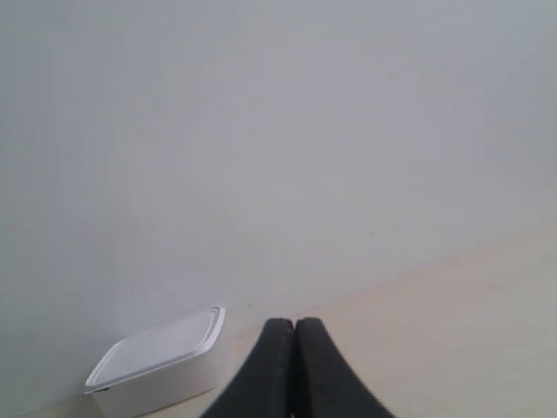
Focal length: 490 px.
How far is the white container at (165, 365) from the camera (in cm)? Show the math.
True span ≈ 18.7 cm
Edges: (85, 392), (223, 345)
Span in the image = √((223 - 85)² + (392 - 345)²) = 146 px
Distance = focal length · true span / span in the image = 490 · 18.7 / 146 = 62.8 cm
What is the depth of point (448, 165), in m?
0.670
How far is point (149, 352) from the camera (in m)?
0.667
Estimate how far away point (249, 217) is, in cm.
68.0
